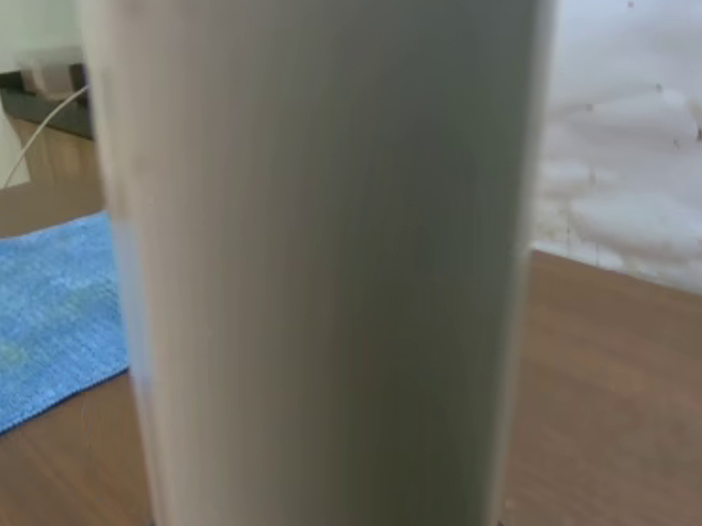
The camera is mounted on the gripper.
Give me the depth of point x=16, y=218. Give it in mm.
638
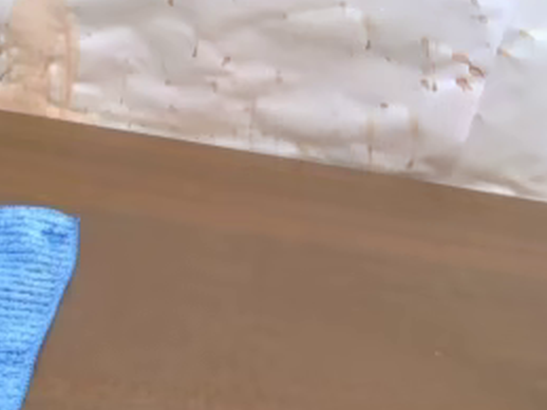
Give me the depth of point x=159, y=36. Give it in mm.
558
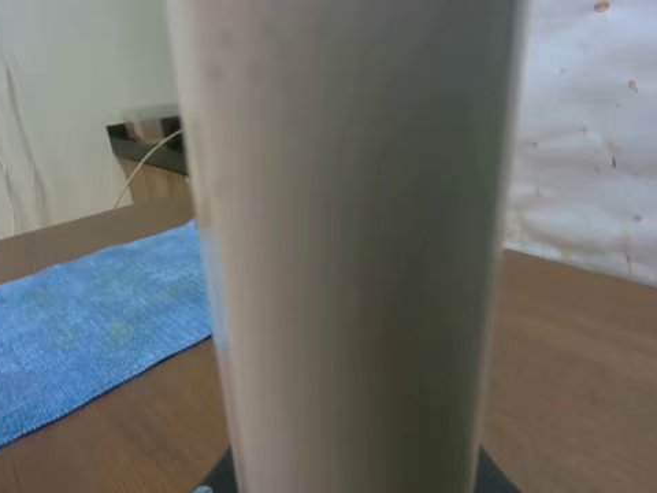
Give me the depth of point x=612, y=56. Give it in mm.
373
